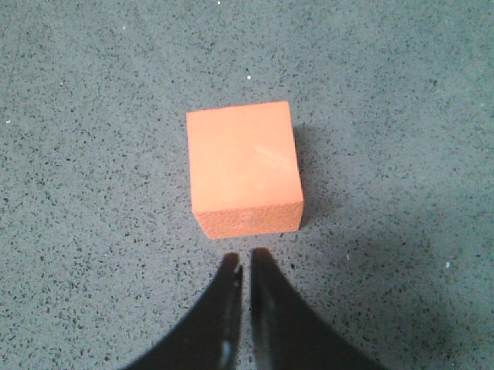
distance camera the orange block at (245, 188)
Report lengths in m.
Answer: 0.200
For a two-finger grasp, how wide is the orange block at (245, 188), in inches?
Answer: 2.3
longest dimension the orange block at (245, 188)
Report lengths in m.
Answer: 0.081
